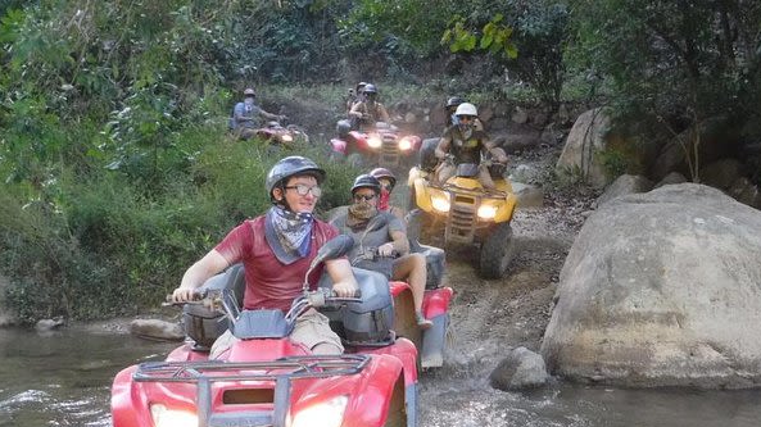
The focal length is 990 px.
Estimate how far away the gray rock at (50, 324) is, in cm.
1029.7
